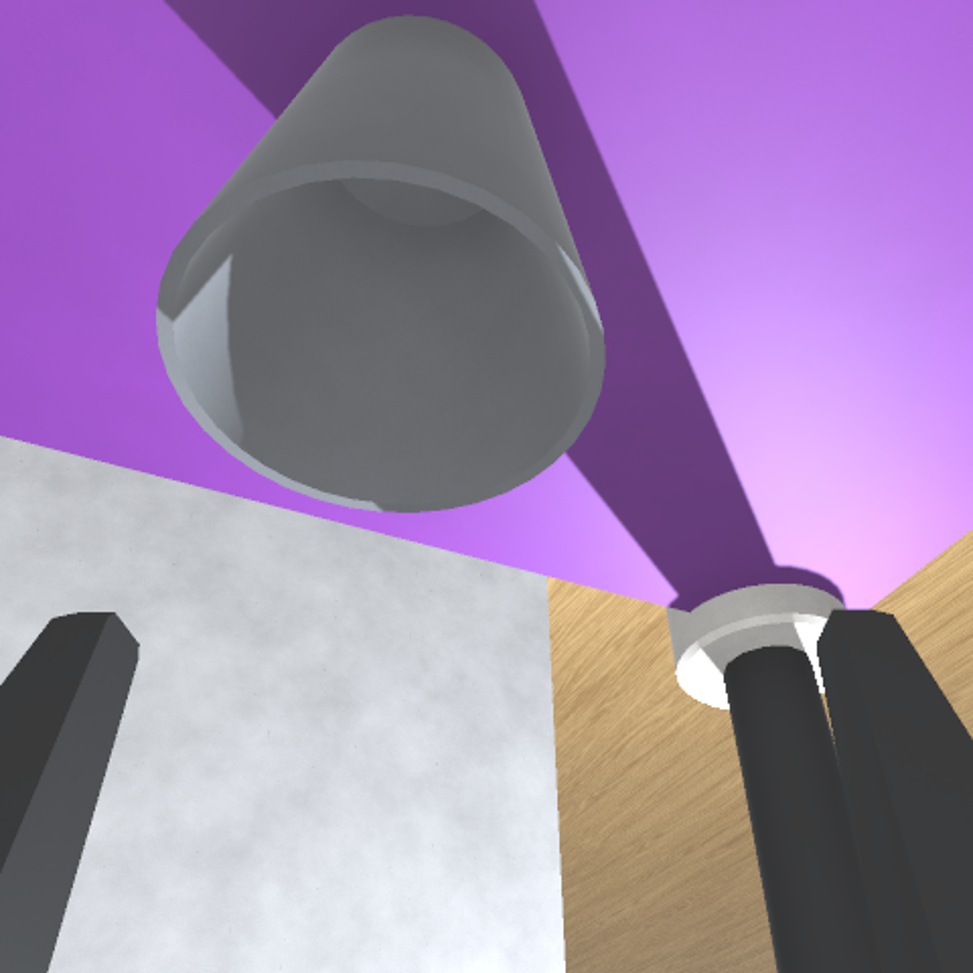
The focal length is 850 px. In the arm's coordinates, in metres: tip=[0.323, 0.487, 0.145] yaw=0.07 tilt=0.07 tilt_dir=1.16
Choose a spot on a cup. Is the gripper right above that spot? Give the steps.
Cup: pixel (388, 286)
Where the gripper would land: (487, 140)
Error right in the image ≈ -0.029 m
Error up in the image ≈ -0.028 m
Image right, in the arm's axes = (cos(yaw), sin(yaw)) = (cos(0.07), sin(0.07)) = (0.998, 0.070)
Image up, in the arm's axes = (-sin(yaw), cos(yaw)) = (-0.070, 0.998)
Move = error right × image right + error up × image up = -0.029 × (0.998, 0.070) + (-0.028) × (-0.070, 0.998) = (-0.027, -0.030) m
Goal = tip + move = (0.323, 0.487) + (-0.027, -0.030) = (0.296, 0.457) m
Length of the move = √((-0.027)² + (-0.030)²) = 0.040 m
Lined up (within 0.02 m)? 0.040 ≥ 0.02, so no
